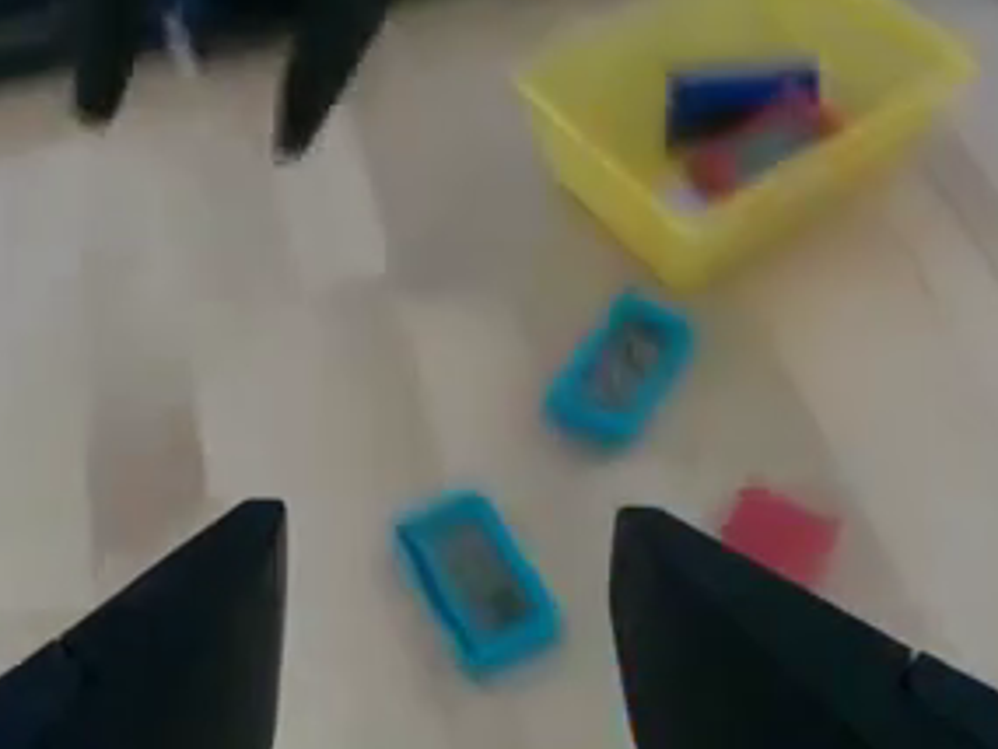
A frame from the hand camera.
**Question:** Going by the photo, to move the red block @ (775, 519) to where the blue block @ (604, 425) is, would you go right or left?
1: right 2: left
**Answer:** 2

**Question:** If the fingers spread to 1.5 cm, is the blue block @ (604, 425) too wide for them?
1: No 2: Yes
**Answer:** 2

